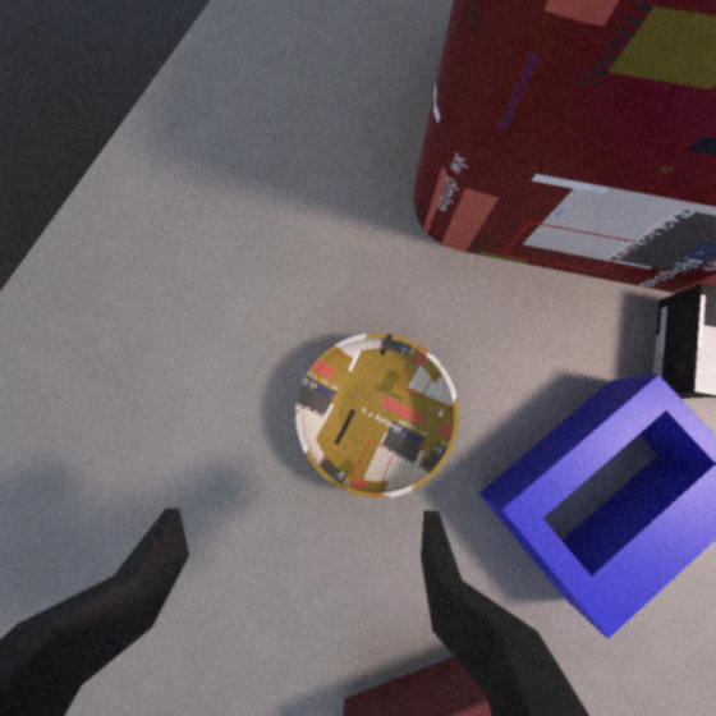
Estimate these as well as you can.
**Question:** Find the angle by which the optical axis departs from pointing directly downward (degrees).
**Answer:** 8 degrees

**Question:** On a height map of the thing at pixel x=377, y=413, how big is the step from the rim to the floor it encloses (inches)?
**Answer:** 1 inch

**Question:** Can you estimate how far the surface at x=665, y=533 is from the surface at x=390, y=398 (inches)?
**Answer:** 6 inches

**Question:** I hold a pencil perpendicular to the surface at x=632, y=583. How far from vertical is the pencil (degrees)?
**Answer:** 0 degrees

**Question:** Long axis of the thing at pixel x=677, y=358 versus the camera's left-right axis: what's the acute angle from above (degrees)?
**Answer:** 79 degrees

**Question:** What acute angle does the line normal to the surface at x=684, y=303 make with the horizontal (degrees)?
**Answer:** 0 degrees

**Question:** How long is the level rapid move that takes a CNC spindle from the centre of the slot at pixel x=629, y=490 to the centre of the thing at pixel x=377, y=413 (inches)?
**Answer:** 5 inches

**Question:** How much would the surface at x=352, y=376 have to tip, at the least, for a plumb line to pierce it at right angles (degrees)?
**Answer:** 24 degrees

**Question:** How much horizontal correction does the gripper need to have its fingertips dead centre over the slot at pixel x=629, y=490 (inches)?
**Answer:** 6 inches

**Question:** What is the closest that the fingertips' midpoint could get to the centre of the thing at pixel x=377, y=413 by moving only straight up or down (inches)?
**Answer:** 2 inches

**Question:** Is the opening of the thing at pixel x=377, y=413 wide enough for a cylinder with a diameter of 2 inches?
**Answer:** Yes

